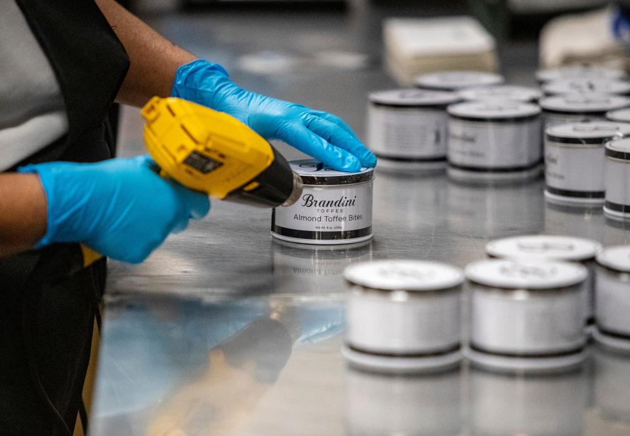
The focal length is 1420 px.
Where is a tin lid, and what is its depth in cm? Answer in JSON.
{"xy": [403, 276], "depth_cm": 117.6}
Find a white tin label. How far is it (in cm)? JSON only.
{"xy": [327, 214], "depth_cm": 150.8}
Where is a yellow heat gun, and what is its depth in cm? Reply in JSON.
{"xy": [213, 155], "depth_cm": 133.2}
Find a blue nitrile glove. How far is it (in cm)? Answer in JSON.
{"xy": [274, 117], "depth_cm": 163.2}
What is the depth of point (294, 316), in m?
1.327
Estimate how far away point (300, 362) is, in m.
1.226
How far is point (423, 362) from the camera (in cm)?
117.5
